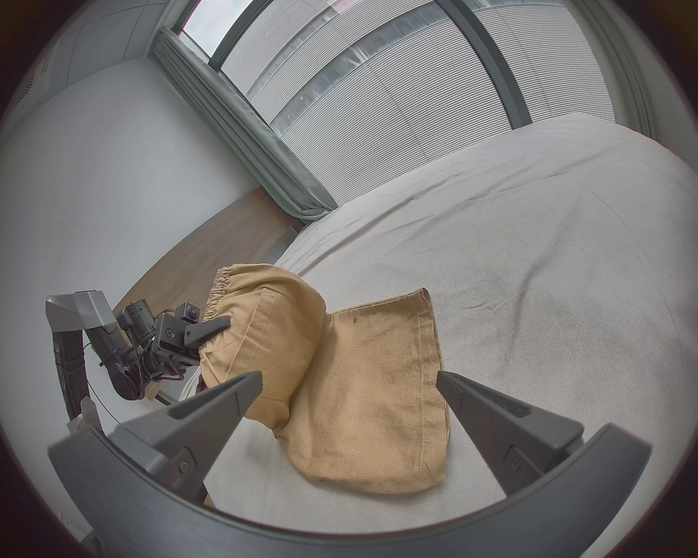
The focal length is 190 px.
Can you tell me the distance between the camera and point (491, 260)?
9.54 inches

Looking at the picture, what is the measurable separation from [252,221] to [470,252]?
49.42 inches

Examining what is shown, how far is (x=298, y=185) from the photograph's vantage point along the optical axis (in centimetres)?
121.0

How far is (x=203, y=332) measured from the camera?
186 millimetres

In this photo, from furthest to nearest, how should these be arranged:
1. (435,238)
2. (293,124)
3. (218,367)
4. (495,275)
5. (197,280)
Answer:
(293,124) > (197,280) > (435,238) > (495,275) > (218,367)

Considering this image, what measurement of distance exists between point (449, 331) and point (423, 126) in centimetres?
115.5

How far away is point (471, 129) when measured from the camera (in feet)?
2.463

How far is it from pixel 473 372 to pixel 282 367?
0.733 feet

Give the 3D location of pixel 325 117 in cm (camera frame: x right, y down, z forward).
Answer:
(-14.1, -100.3, 94.0)

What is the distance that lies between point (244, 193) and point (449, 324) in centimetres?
143.5

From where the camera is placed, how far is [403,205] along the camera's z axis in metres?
0.599

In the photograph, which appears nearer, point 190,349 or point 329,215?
point 190,349

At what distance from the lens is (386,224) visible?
56.1cm

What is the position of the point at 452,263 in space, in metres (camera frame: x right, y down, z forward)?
(0.175, -0.027, 0.291)

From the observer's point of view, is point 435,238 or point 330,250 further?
point 330,250

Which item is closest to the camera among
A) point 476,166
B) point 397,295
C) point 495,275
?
point 495,275

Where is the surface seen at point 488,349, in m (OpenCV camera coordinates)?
(0.153, 0.076, 0.168)

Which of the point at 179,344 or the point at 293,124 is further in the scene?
the point at 293,124

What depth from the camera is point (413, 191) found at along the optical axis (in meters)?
0.643

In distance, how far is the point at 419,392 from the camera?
0.591 ft

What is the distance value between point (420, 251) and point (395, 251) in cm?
6.7

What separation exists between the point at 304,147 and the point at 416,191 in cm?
93.7

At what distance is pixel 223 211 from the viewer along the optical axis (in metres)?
1.004
